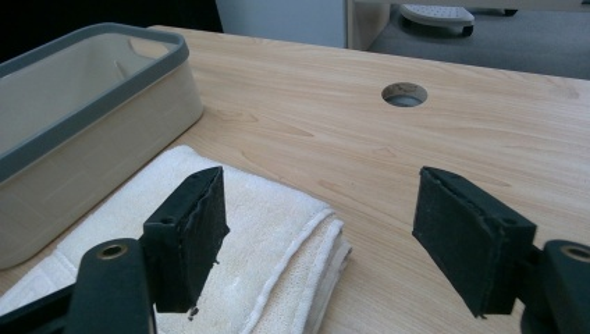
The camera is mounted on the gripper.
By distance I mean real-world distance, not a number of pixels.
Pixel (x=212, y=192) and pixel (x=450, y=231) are 66 millimetres apart.
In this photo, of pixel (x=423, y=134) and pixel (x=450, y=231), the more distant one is pixel (x=423, y=134).
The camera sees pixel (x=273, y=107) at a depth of 357 millimetres.
